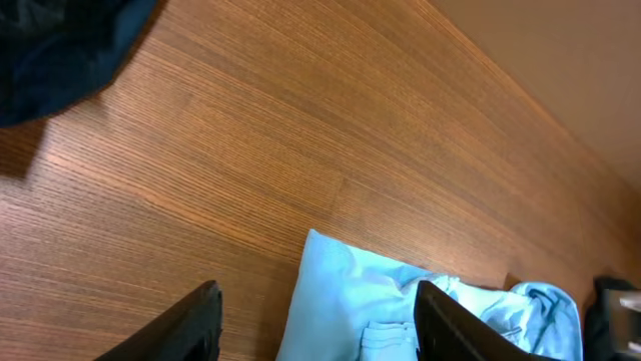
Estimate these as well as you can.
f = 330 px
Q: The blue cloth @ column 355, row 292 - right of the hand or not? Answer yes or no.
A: Yes.
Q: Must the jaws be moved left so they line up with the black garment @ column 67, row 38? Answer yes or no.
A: Yes.
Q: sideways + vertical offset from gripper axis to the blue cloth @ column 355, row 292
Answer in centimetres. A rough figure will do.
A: You'd move 3 cm right and 15 cm down.
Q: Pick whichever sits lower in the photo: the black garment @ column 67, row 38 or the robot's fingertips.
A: In the photo, the robot's fingertips appear lower than the black garment @ column 67, row 38.
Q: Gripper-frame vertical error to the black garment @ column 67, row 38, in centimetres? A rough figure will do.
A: It's 6 cm up in the gripper's frame.
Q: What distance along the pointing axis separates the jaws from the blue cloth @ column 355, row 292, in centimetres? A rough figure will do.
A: The blue cloth @ column 355, row 292: 15 cm.
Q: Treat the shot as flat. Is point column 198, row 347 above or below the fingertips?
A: In the shot, point column 198, row 347 is below the fingertips.
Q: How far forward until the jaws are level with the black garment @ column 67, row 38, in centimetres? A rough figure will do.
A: 17 cm more.
